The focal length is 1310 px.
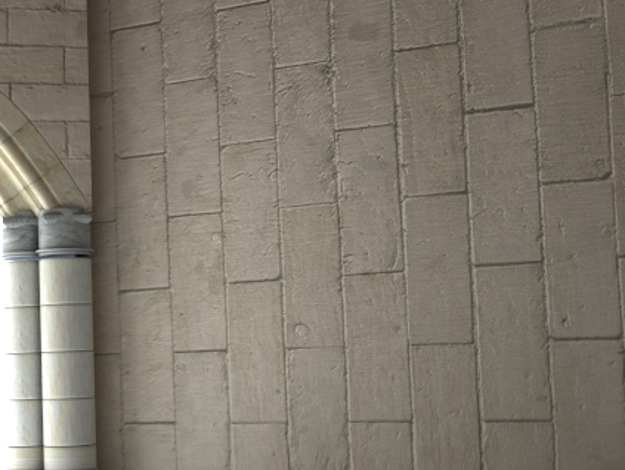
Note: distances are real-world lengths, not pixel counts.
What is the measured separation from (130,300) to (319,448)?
1270 millimetres

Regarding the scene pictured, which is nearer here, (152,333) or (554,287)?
(554,287)

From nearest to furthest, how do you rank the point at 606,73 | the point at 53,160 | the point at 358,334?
the point at 606,73
the point at 358,334
the point at 53,160

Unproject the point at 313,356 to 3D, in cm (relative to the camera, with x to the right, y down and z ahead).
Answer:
(1, 57, 613)

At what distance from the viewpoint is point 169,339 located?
6479 millimetres

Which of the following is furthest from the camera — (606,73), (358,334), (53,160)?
(53,160)

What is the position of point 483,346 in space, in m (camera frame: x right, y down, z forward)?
(0.75, 0.49, 5.79)

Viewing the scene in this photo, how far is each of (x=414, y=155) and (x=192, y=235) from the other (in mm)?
1204

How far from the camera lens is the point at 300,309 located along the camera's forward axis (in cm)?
618

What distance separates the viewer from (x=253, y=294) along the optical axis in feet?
20.7

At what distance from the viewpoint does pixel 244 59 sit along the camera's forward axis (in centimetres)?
642

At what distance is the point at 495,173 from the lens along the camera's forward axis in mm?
5831

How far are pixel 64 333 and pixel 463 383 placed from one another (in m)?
1.96

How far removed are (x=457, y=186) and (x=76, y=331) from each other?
6.50ft

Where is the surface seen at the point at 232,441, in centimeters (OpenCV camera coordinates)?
(-39, 100, 628)

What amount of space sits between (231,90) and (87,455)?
1924mm

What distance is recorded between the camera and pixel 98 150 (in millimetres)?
6750

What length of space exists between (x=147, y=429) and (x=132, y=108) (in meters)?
1.63

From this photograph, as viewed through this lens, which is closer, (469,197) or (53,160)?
(469,197)

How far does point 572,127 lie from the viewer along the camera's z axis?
5.70 metres

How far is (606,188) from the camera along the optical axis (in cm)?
562

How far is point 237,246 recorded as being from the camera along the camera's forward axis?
6.36 m

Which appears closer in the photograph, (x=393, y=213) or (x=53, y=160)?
(x=393, y=213)
